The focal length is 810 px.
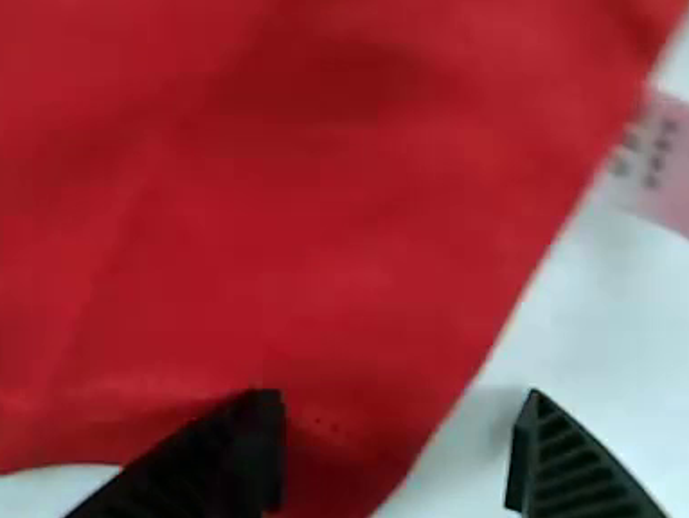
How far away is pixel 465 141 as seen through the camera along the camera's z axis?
0.11m

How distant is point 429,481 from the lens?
13.3 centimetres

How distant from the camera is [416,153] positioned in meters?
0.11

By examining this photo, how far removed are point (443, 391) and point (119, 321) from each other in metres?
0.05

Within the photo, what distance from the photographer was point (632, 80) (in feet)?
0.36

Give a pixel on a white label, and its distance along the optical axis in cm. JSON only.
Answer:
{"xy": [679, 169], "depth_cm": 11.5}

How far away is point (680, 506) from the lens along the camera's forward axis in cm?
13.6

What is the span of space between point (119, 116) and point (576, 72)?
6.1 cm

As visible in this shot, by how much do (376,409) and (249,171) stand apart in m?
0.04

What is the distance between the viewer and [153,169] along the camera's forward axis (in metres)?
0.11

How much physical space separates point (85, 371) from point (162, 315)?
0.02 metres

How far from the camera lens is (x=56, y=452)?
0.418 feet

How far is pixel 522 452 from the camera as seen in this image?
115mm

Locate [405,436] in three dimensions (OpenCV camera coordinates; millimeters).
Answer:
(10, 28, 129)

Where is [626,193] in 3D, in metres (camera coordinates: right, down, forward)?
(0.039, -0.009, 0.116)
